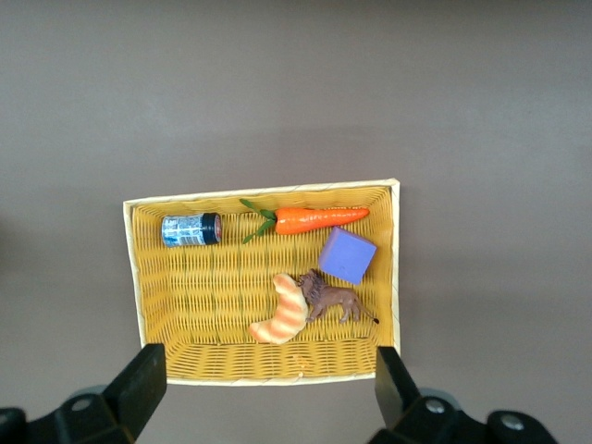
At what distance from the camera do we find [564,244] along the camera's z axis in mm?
555

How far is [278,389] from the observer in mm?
597

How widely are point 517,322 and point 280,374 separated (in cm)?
38.7

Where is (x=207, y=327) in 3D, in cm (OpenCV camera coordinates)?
(-14.9, 17.2, 58.8)

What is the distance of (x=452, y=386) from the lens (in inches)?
23.09

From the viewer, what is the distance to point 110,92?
1.800 ft

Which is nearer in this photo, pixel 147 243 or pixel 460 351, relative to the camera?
pixel 147 243

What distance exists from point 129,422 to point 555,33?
2.243 ft

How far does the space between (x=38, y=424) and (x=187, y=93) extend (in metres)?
0.519

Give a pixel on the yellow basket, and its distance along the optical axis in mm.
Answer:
(269, 373), 541 mm

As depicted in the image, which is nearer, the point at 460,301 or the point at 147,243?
the point at 147,243

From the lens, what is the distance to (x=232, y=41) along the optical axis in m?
0.534

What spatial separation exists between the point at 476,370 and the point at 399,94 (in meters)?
0.460

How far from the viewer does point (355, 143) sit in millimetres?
547

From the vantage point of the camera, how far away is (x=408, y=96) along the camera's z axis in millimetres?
536

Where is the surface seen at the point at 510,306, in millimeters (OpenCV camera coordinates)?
(340, 133, 569)

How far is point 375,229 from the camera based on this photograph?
1.789ft
